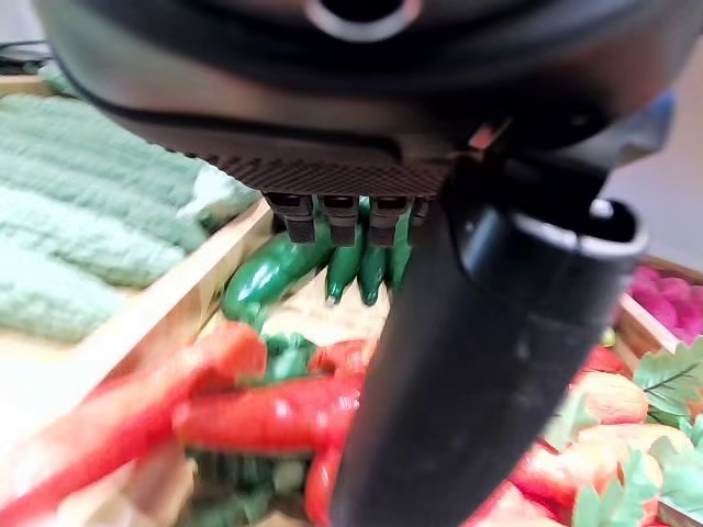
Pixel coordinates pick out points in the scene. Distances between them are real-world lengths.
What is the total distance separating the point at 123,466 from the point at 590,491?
18.2cm

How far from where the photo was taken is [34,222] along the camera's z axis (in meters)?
0.200

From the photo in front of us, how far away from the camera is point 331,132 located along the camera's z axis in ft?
0.173

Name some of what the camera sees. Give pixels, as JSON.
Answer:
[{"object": "carrots", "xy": [269, 411]}]

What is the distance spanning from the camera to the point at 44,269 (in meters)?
0.177

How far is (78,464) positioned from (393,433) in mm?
101

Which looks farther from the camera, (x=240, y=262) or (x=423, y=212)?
(x=240, y=262)

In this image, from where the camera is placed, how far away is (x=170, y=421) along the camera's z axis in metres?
0.116

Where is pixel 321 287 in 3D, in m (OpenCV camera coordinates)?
(-0.041, 0.009, 0.287)

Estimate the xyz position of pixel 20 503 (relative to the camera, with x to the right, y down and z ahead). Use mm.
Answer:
(-93, 61, 86)

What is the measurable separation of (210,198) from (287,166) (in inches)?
6.98

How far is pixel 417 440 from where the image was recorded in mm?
60

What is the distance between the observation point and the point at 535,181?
0.164 ft

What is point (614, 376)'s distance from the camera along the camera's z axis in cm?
24.3

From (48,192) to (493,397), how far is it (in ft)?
1.008

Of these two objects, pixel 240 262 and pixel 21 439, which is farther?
pixel 240 262

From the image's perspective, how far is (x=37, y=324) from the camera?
0.548 ft

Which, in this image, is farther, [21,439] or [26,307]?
[26,307]
